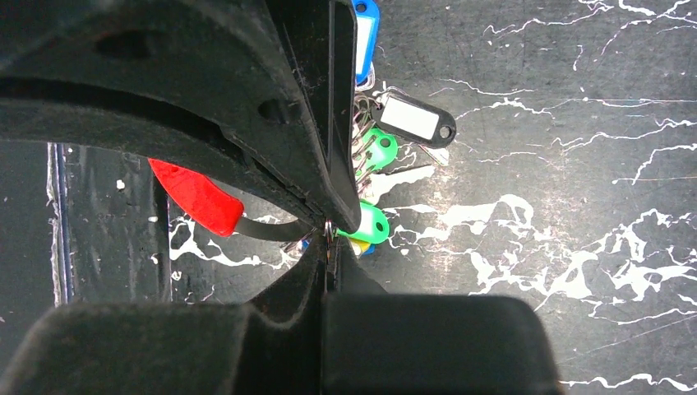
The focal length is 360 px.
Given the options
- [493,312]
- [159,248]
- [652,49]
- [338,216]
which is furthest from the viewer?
[159,248]

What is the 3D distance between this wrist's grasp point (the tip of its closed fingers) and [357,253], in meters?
0.054

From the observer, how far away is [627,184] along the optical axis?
191mm

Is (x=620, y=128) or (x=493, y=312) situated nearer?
(x=493, y=312)

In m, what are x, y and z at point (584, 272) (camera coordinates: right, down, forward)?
(0.133, 0.040, 0.199)

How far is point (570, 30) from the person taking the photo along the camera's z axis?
18.6 centimetres

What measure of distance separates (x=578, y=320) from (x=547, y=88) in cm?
13.1

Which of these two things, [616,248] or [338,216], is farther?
[616,248]

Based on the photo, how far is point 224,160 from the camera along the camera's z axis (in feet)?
0.280

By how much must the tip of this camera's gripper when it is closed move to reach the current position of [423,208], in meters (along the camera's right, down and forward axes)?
(0.050, -0.013, 0.054)

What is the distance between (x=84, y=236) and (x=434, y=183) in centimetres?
22.4

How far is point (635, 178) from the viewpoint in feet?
0.626

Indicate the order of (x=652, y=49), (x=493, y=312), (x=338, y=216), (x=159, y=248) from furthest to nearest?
(x=159, y=248) → (x=652, y=49) → (x=338, y=216) → (x=493, y=312)

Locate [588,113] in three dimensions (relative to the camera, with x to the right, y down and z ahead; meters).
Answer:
(0.129, -0.047, 0.189)

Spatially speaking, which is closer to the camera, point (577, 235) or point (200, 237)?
point (577, 235)

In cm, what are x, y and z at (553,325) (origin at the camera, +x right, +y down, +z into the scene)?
(11.8, 7.1, 20.3)

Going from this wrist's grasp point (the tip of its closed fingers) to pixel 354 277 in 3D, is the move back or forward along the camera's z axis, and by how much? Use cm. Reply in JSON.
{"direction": "back", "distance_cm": 5.4}

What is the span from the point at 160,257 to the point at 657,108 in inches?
11.74

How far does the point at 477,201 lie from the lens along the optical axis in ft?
0.656

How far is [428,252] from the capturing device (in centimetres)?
20.6

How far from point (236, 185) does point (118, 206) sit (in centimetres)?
16.8

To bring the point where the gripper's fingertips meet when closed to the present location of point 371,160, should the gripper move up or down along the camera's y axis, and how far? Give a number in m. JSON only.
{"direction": "up", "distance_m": 0.040}

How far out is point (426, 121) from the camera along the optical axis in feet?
0.643

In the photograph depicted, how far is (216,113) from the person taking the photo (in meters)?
0.065

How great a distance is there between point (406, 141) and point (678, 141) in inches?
5.63

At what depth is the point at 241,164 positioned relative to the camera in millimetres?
89

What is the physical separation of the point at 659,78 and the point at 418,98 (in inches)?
4.91
